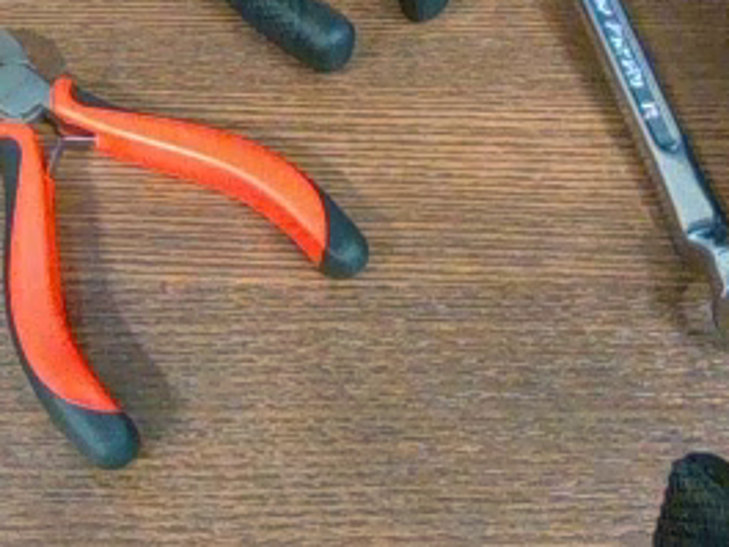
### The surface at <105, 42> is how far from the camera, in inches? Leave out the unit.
8.6

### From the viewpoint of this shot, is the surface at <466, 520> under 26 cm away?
Yes.

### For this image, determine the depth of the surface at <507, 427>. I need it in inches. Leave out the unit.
7.6

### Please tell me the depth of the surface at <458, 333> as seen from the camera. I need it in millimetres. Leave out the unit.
199

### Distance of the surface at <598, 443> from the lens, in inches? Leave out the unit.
7.6

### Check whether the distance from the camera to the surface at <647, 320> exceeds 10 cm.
Yes.

